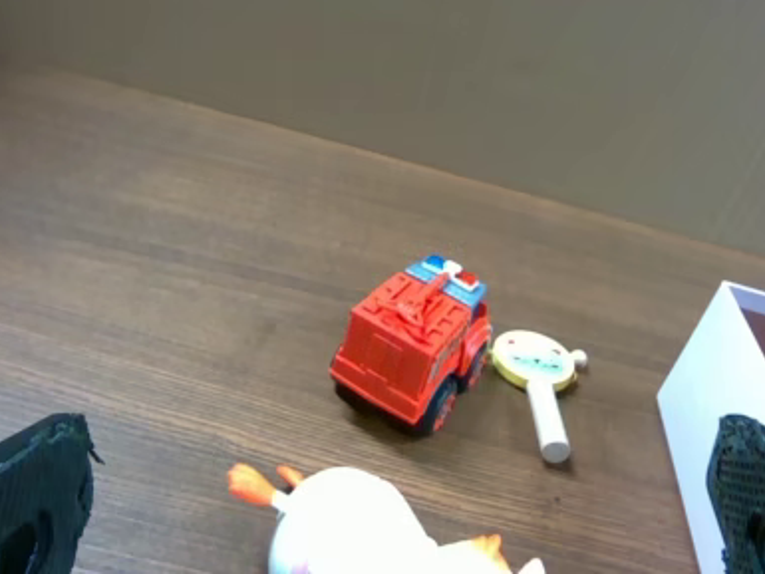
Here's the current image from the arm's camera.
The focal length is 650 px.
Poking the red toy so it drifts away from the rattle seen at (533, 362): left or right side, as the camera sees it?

right

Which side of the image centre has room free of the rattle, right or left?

left

